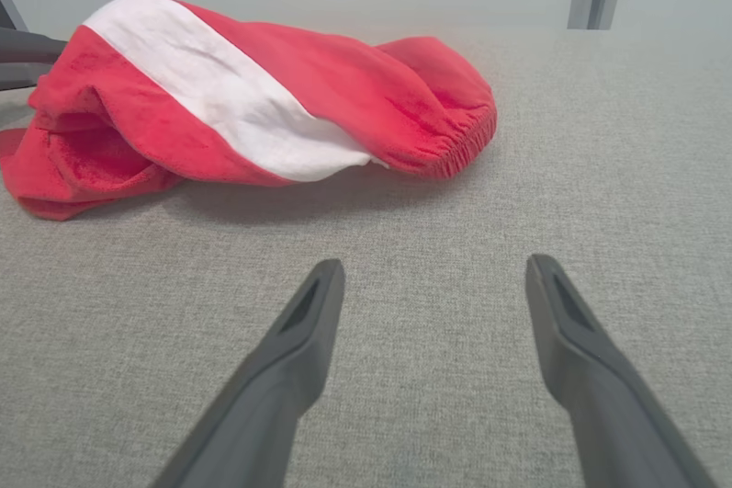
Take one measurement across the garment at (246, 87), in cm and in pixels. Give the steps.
Physical size ≈ 21.0 cm
Edges: (36, 111), (468, 63)
Apparent size = √((468 - 36)² + (111 - 63)²) = 435 px
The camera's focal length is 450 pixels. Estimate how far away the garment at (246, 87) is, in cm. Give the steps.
Depth = focal length · physical size / apparent size = 450 · 21.0 / 435 = 21.7 cm
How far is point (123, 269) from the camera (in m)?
0.204
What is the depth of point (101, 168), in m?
0.220
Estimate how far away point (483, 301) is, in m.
0.192
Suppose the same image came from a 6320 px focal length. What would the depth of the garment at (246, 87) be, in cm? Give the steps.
Depth = focal length · physical size / apparent size = 6320 · 21.0 / 435 = 305.1 cm
